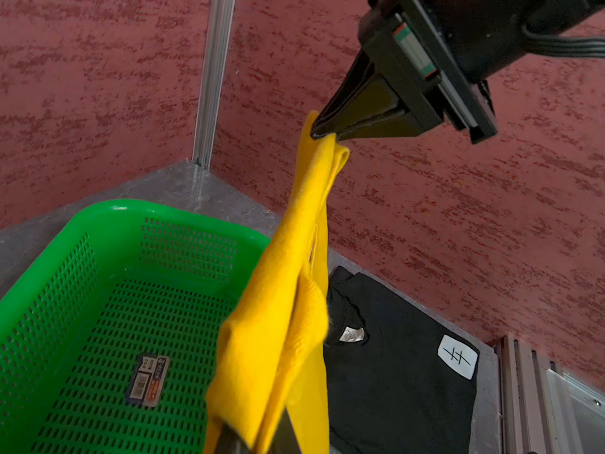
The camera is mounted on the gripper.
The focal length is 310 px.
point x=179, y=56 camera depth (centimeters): 58.3
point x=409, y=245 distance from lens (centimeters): 63.8
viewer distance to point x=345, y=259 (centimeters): 62.6
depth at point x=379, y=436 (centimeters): 36.5
